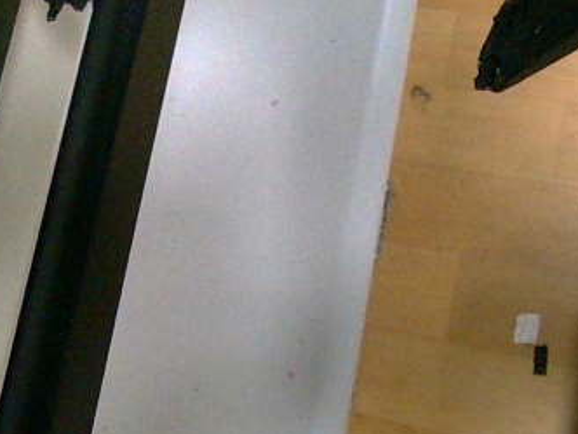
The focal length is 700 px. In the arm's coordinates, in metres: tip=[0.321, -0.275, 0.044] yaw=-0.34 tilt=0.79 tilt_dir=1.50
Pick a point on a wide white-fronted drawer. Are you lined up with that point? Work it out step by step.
Wide white-fronted drawer: at (237, 271)
Where the gripper would land if it went straight down: (416, 409)
Offset right in the picture: about -0.049 m
Offset up in the picture: about 0.045 m
Picture right, in the arm's axes = (cos(yaw), sin(yaw)) = (cos(-0.34), sin(-0.34)) = (0.943, -0.333)
Picture up, in the arm's axes = (-sin(yaw), cos(yaw)) = (0.333, 0.943)
Move = offset right * picture right + offset up * picture up = -0.049 * (0.943, -0.333) + 0.045 * (0.333, 0.943) = (-0.031, 0.059) m
New position = tip + move = (0.321, -0.275) + (-0.031, 0.059) = (0.290, -0.216) m
Length of the move = sqrt((-0.031)^2 + 0.059^2) = 0.067 m
Lined up (within 0.02 m)? 0.067 >= 0.02, so no
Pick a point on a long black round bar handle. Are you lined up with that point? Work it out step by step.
Long black round bar handle: at (46, 340)
Where the gripper would land if it went straight down: (416, 409)
Offset right in the picture: about -0.026 m
Offset up in the picture: about 0.005 m
Picture right, in the arm's axes = (cos(yaw), sin(yaw)) = (cos(-0.34), sin(-0.34)) = (0.943, -0.333)
Picture up, in the arm's axes = (-sin(yaw), cos(yaw)) = (0.333, 0.943)
Move = offset right * picture right + offset up * picture up = -0.026 * (0.943, -0.333) + 0.005 * (0.333, 0.943) = (-0.023, 0.013) m
New position = tip + move = (0.321, -0.275) + (-0.023, 0.013) = (0.298, -0.262) m
Length of the move = sqrt((-0.023)^2 + 0.013^2) = 0.026 m
Lined up (within 0.02 m)? 0.026 >= 0.02, so no
